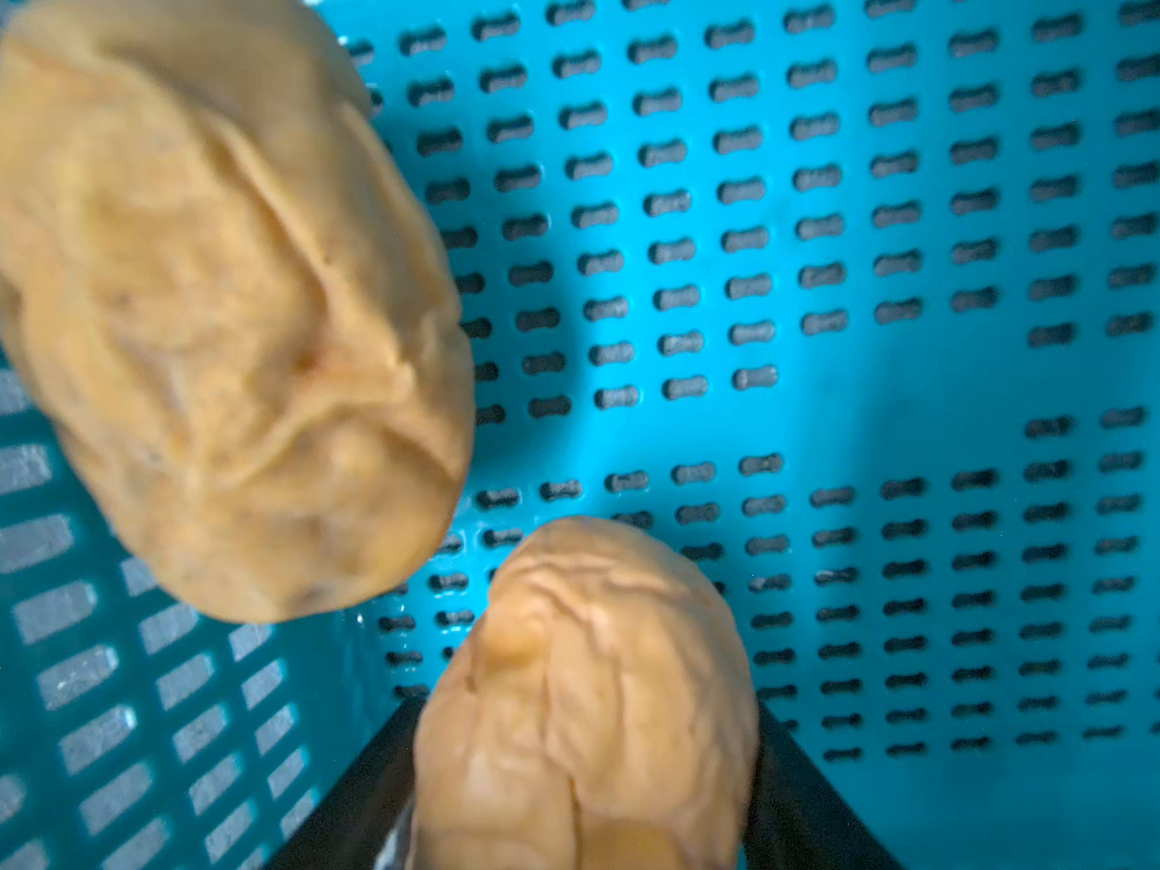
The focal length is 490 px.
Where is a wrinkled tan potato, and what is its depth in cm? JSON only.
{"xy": [589, 726], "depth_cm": 6.5}
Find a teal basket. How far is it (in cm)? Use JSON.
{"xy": [885, 268], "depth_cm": 10.7}
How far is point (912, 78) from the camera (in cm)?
9.8
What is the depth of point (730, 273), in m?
0.107
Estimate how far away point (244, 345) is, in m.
0.057
